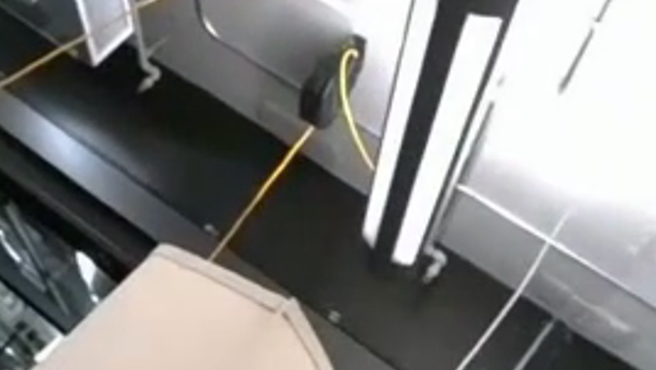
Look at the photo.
the depth at pixel (561, 145)? Use a full sentence. Answer: From the lens, pixel (561, 145) is about 3.14 m away.
the depth at pixel (515, 15)? Use a full sentence. Answer: From the lens, pixel (515, 15) is about 1.77 m away.
the depth at pixel (309, 116)? Use a full sentence. Answer: From the lens, pixel (309, 116) is about 3.76 m away.
the depth at pixel (373, 37)? Use a full sentence. Answer: From the lens, pixel (373, 37) is about 3.45 m away.
the depth at pixel (434, 199)? Use a full sentence. Answer: From the lens, pixel (434, 199) is about 2.35 m away.
the depth at pixel (89, 140)? Use a full sentence. Answer: From the lens, pixel (89, 140) is about 3.86 m away.
How far apart, point to point, are pixel (373, 37) and pixel (89, 140)? Use a full sentence. Answer: Between pixel (373, 37) and pixel (89, 140), the distance is 1.46 m.
For this image, determine the depth of pixel (603, 366). Use a full sentence. Answer: The range from the camera to pixel (603, 366) is 3.78 m.
